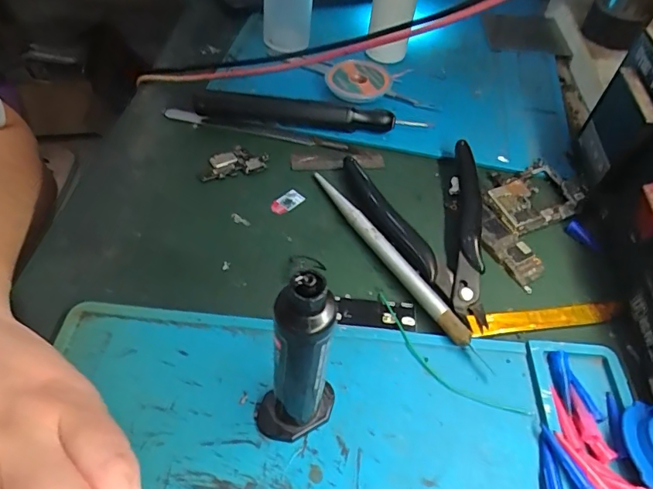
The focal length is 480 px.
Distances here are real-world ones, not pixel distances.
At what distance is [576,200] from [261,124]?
194 millimetres

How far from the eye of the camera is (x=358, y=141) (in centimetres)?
30.4

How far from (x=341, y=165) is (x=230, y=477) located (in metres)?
0.18

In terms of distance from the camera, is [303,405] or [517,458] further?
[517,458]

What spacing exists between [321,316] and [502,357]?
0.12 meters

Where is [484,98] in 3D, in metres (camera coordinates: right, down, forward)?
(0.110, -0.102, 0.333)

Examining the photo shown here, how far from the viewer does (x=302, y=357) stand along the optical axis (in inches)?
5.52

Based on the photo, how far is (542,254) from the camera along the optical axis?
25.4cm

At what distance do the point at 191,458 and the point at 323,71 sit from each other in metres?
0.26

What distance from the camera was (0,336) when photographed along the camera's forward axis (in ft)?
0.57

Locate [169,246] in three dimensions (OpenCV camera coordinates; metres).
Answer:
(-0.079, 0.001, 0.240)

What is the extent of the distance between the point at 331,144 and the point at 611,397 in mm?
199

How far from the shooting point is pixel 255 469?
0.590 ft

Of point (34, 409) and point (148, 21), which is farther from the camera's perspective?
point (148, 21)

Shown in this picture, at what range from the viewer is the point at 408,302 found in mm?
230

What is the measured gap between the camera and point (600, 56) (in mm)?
343

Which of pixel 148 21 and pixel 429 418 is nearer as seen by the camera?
pixel 429 418

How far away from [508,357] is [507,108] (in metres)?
0.19

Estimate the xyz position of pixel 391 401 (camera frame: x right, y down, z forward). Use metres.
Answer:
(0.027, 0.065, 0.199)

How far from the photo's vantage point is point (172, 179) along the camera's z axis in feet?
0.89

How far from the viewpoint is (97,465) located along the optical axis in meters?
0.14

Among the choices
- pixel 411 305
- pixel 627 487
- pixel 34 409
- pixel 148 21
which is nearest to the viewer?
pixel 34 409

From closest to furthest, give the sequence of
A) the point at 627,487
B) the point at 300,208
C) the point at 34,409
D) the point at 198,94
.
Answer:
the point at 34,409
the point at 627,487
the point at 300,208
the point at 198,94
